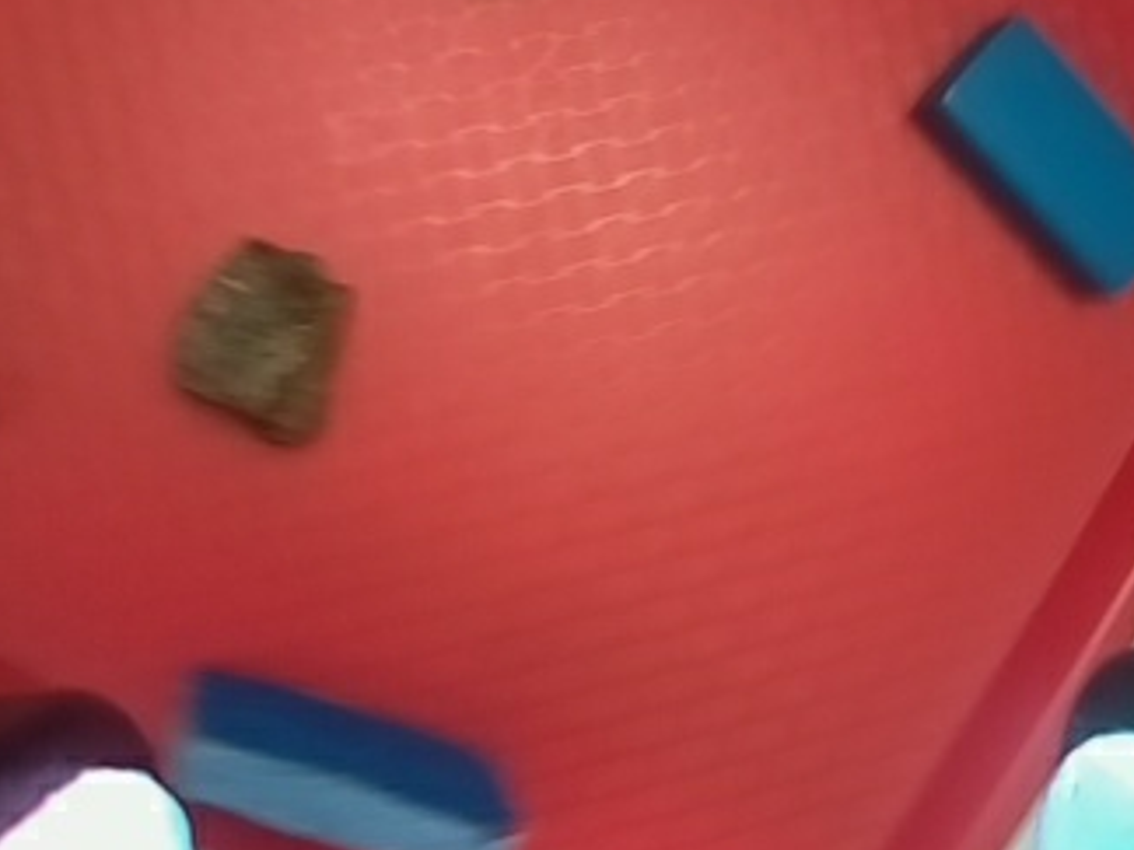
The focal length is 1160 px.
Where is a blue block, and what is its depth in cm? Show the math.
Position in the image: (1055, 155)
Endpoints: (1003, 209), (1110, 109)
Apparent span = √((1110 − 1003)² + (209 − 109)²) = 146 px
Physical span ≈ 3.4 cm
Depth = focal length × physical span ÷ apparent span = 1160 × 3.4 ÷ 146 = 27.0 cm
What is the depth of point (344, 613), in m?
0.260
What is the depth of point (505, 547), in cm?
26.4
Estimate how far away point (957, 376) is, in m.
0.280
